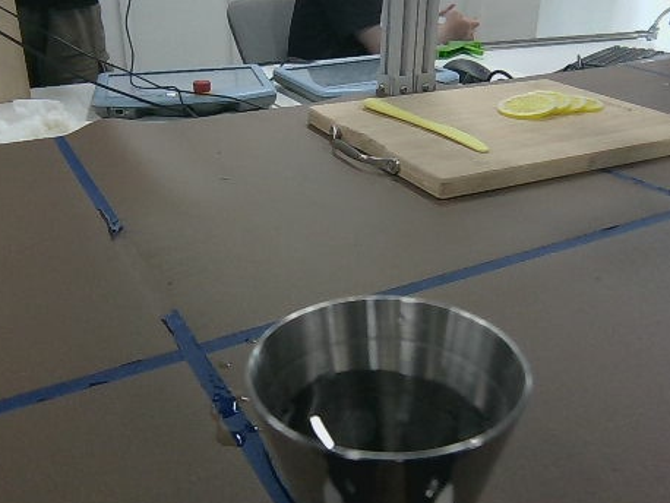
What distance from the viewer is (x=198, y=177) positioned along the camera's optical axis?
0.564 m

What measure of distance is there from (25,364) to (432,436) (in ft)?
0.721

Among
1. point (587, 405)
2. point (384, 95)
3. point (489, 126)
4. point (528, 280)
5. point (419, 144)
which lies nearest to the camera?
point (587, 405)

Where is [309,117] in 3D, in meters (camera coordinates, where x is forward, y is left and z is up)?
(0.695, 0.026, 0.138)

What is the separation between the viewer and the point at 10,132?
3.044 ft

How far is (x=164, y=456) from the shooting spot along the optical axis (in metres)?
0.279

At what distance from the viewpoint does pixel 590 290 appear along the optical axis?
1.324ft

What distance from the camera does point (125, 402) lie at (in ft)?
1.009

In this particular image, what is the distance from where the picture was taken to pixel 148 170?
22.68 inches

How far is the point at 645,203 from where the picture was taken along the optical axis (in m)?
0.524

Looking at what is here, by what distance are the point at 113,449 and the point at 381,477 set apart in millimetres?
160

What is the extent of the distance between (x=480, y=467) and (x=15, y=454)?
0.655ft

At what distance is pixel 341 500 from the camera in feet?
0.552

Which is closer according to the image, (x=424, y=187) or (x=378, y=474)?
(x=378, y=474)

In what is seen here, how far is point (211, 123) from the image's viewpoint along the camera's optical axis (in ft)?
2.310

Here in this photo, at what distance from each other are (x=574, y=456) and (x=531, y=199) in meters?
0.280

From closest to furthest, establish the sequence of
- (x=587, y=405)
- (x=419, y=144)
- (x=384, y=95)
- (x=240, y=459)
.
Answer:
(x=240, y=459) → (x=587, y=405) → (x=419, y=144) → (x=384, y=95)

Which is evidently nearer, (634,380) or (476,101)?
(634,380)

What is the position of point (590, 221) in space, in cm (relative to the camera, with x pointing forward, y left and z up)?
(49.2, -18.4, 2.2)

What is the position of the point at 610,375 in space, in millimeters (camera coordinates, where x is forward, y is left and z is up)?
(332, -133, -60)

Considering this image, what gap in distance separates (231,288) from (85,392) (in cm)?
11.0

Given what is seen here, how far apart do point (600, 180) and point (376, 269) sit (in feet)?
0.830

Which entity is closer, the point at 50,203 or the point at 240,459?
the point at 240,459
